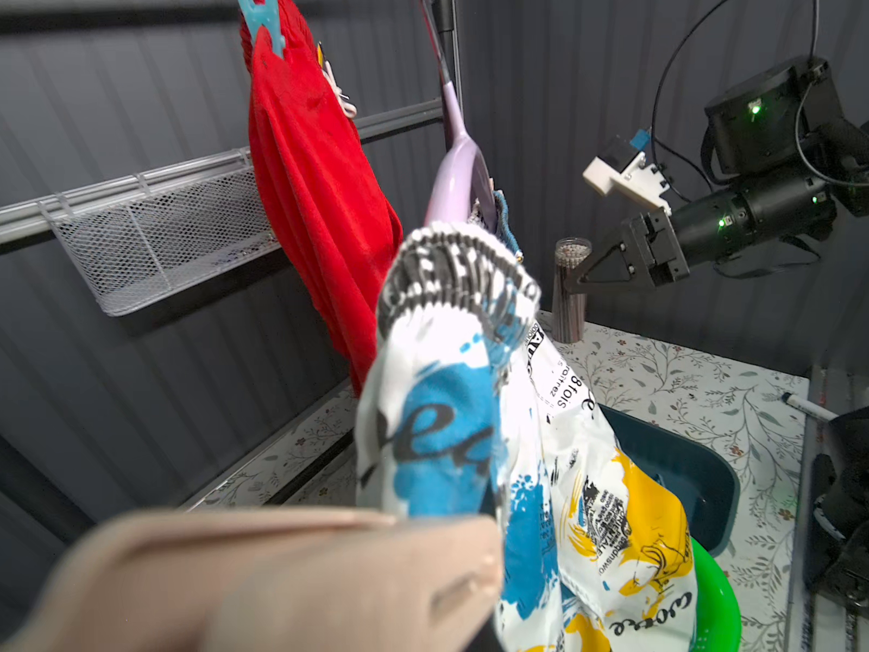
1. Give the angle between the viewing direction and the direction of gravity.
Roughly 57°
